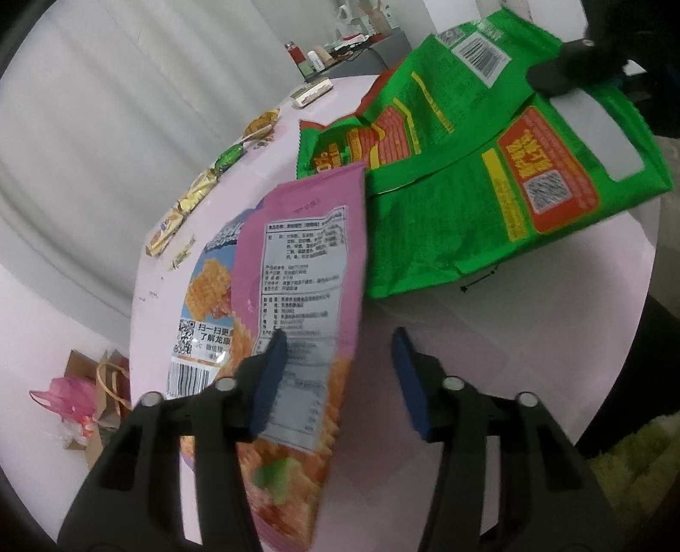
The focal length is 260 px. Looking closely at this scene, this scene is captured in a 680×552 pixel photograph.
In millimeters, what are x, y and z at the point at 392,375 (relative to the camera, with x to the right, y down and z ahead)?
(26, 49, 122)

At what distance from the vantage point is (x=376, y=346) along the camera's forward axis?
0.441ft

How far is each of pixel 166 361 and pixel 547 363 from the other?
31.2 cm

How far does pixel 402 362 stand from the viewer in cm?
9.4

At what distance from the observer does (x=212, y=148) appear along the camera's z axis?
0.822 metres

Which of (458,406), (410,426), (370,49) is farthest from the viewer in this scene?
(370,49)

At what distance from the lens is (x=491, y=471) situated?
2.98 inches

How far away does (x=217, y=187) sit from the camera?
39.2 cm

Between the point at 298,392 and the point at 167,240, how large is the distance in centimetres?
41.7

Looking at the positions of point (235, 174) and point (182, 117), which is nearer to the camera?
point (235, 174)

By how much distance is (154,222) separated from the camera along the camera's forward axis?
79.7cm

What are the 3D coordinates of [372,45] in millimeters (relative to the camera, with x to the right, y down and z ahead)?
(135, -978, 795)

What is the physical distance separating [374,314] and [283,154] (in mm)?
271

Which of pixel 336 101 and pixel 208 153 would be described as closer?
pixel 336 101

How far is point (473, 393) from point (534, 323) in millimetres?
64

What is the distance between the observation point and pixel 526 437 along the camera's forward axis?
0.044 m

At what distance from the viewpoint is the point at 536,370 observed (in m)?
0.089

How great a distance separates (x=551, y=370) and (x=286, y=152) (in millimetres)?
354

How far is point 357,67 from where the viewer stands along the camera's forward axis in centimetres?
81.9

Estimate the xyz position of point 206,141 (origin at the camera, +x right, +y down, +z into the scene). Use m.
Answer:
(-0.498, -0.497, 0.794)

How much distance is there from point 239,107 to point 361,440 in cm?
106.4

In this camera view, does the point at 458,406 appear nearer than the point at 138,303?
Yes

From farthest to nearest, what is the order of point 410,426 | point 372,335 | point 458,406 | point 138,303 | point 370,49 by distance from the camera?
1. point 370,49
2. point 138,303
3. point 372,335
4. point 410,426
5. point 458,406
